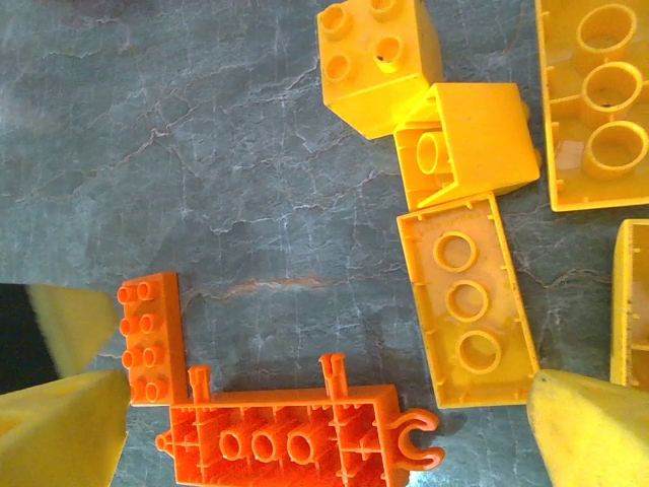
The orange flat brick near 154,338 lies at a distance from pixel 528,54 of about 198 mm.
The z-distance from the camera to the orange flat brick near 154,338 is 193 mm.
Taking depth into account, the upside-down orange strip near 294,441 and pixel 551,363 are 90 mm apart.
